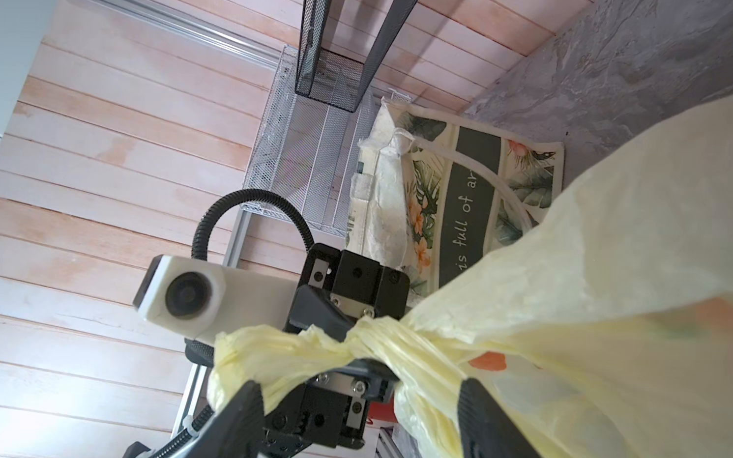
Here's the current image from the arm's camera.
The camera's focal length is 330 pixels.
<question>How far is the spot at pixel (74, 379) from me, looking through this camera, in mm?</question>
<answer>About 659 mm</answer>
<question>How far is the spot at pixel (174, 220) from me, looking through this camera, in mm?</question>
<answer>About 721 mm</answer>
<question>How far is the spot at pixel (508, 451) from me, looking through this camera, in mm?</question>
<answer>About 69 mm</answer>
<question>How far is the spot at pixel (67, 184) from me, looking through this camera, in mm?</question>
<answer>About 671 mm</answer>
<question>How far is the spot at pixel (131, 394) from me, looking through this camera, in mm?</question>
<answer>About 682 mm</answer>
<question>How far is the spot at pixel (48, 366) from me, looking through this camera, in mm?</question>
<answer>About 649 mm</answer>
